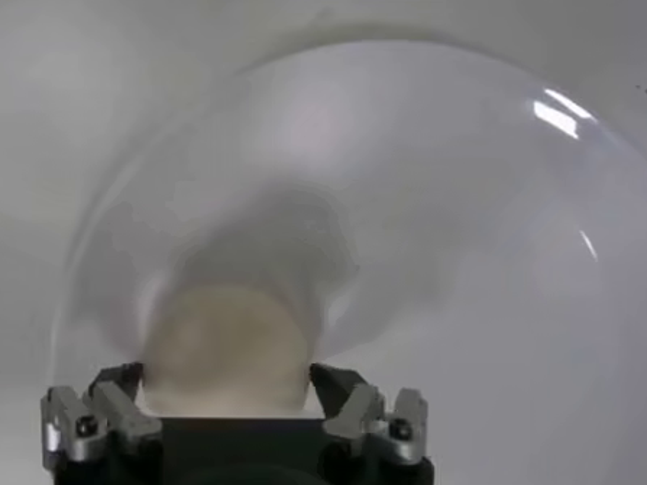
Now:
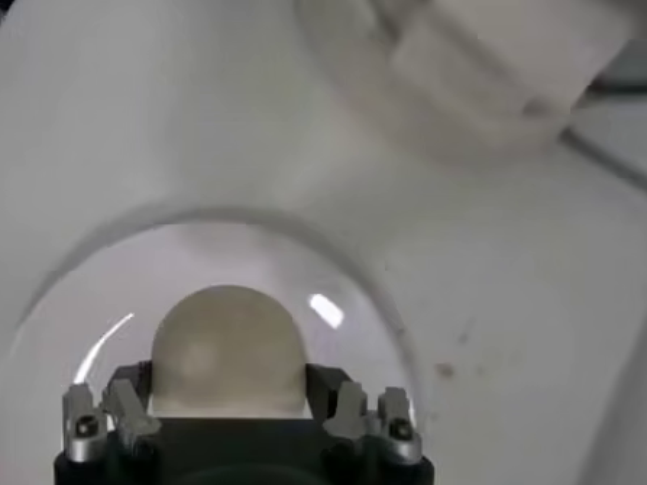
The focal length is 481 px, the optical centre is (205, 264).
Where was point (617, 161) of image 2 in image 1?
out of view
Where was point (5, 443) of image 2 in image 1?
hidden
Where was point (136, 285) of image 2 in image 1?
[205, 197]
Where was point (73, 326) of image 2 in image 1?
[133, 278]
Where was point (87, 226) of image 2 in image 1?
[114, 140]
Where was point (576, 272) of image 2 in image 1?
out of view
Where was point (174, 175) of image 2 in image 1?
[212, 36]
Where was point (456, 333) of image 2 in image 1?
out of view
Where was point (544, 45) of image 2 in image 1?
out of view
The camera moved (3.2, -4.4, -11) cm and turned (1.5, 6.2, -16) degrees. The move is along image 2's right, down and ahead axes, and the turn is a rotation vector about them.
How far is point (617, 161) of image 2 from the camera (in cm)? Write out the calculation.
Same point in image 1: out of view, so can't triangulate
Depth ≈ 40.7 cm
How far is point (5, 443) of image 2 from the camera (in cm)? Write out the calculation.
Same point in image 1: hidden, so can't triangulate
Depth ≈ 32.5 cm
